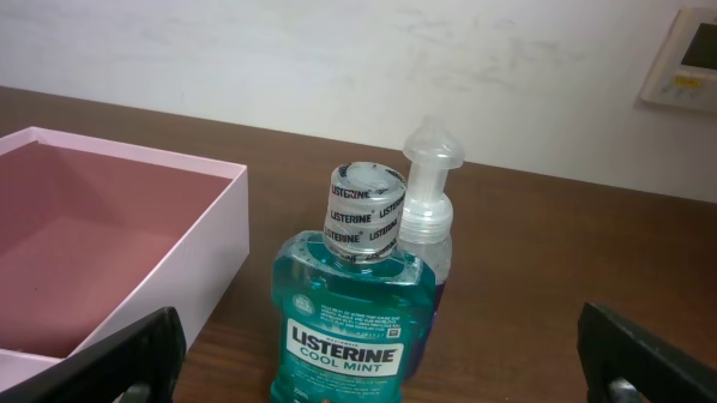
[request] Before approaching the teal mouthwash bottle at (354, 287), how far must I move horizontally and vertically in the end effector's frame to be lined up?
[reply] 0.007 m to the left / 0.034 m down
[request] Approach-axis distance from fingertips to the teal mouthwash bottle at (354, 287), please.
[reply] approx. 0.058 m
